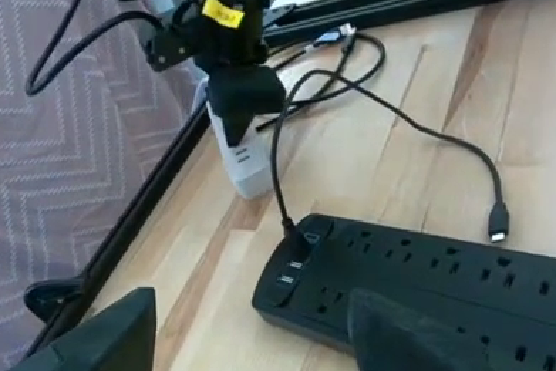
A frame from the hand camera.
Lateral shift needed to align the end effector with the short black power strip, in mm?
170 millimetres right
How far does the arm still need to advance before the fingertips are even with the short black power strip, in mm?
126 millimetres
